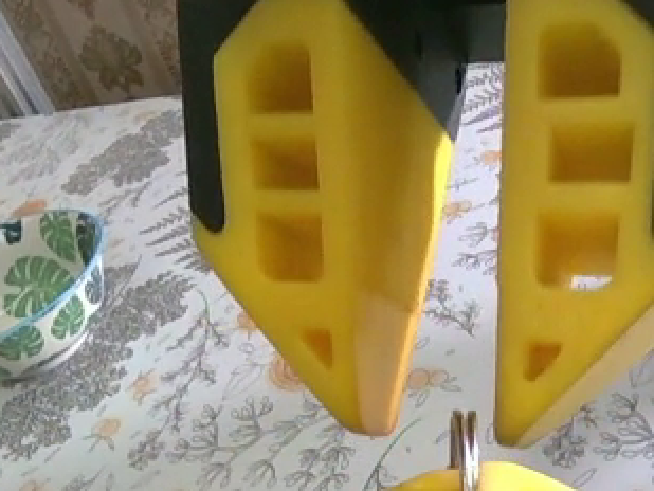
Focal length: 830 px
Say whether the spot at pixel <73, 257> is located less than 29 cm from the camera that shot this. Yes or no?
No.
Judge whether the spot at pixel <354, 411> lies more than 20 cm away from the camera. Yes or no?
No.
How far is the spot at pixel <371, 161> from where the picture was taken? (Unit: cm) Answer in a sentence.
From where the picture was taken, the spot at pixel <371, 161> is about 12.3 cm away.
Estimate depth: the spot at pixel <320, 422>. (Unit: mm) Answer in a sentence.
From where the picture was taken, the spot at pixel <320, 422> is about 396 mm away.
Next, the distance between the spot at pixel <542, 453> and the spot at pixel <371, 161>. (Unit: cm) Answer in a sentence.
The estimated distance from the spot at pixel <371, 161> to the spot at pixel <542, 453> is 25.2 cm.
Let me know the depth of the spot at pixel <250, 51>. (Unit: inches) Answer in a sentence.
The distance from the camera to the spot at pixel <250, 51> is 4.7 in.
